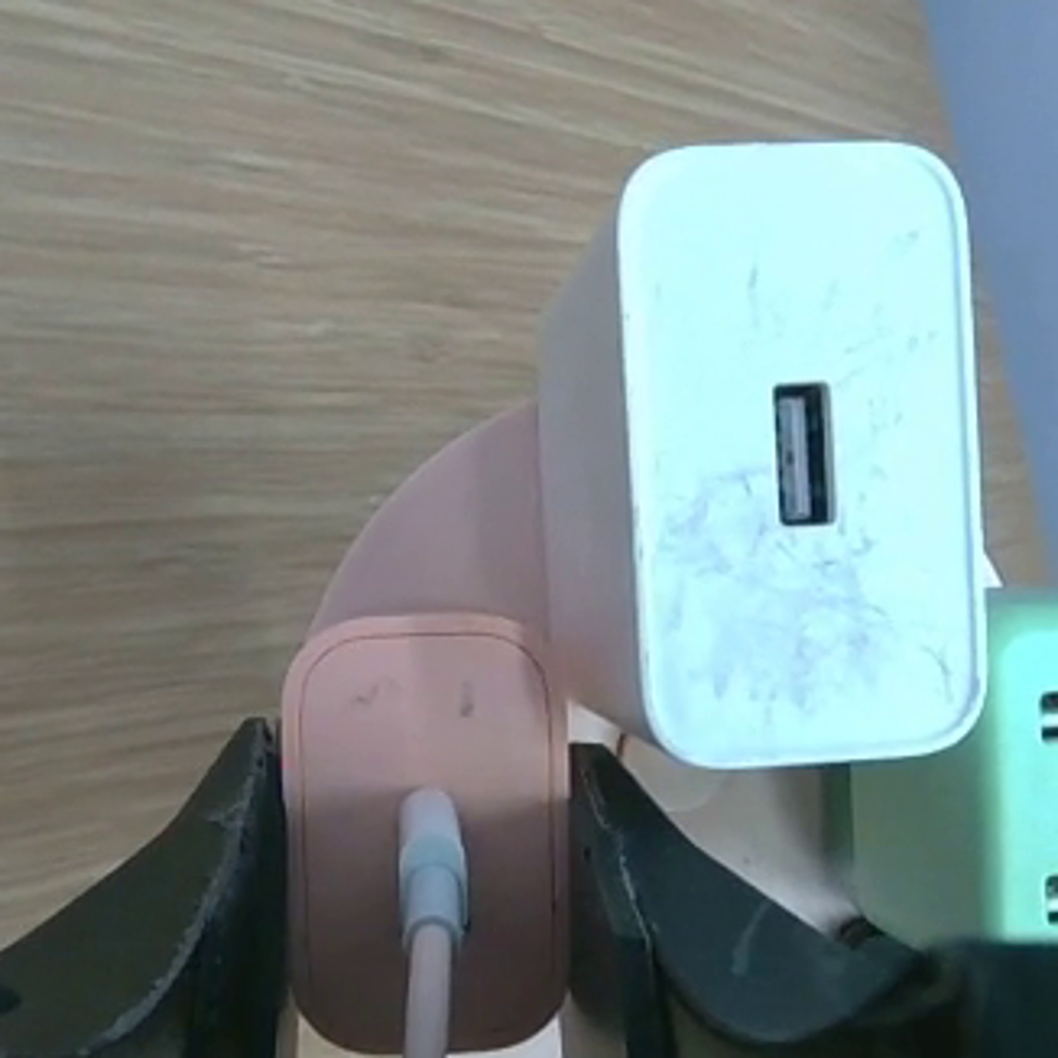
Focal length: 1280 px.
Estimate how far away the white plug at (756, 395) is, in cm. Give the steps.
Actual span ≈ 5.2 cm
Edges: (747, 144), (771, 763)
Apparent span = √((771 - 747)² + (763 - 144)²) = 619 px
Distance from the camera = focal length · actual span / apparent span = 1280 · 5.2 / 619 = 10.8 cm
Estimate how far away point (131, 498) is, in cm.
25.7
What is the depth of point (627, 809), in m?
0.12
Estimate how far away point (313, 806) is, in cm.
12.8
